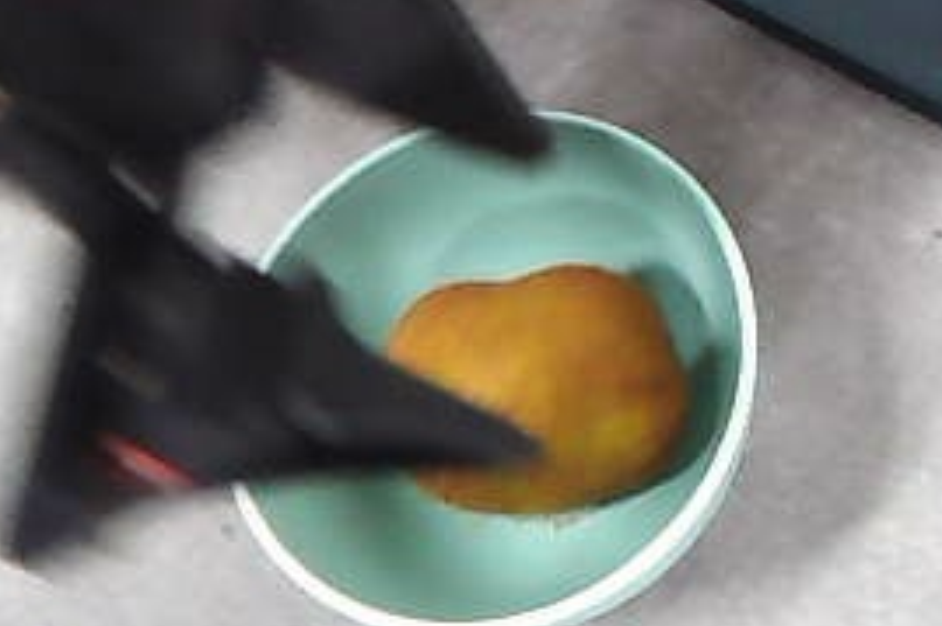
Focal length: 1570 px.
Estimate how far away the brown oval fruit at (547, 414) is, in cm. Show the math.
Real span ≈ 5.3 cm
Edge pixels: (520, 276), (567, 513)
Span in pixels = √((567 − 520)² + (513 − 276)²) = 242 px
Depth = focal length × real span ÷ span in pixels = 1570 × 5.3 ÷ 242 = 34.4 cm
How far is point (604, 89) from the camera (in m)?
0.419
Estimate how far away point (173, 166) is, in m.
0.224
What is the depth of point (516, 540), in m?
0.373
